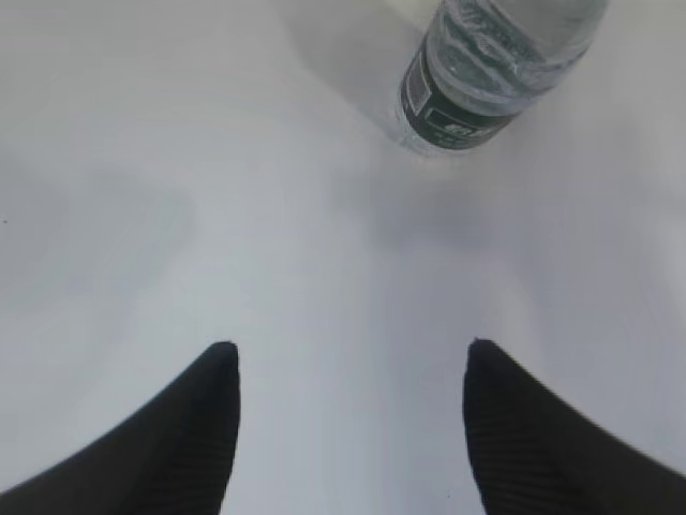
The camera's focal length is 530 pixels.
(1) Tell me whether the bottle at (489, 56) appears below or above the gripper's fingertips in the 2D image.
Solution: Above.
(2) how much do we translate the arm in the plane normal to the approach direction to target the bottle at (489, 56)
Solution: Right: 4.9 centimetres, up: 6.6 centimetres.
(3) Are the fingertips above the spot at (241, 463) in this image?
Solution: Yes.
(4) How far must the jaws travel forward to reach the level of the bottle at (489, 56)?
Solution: 10.0 centimetres.
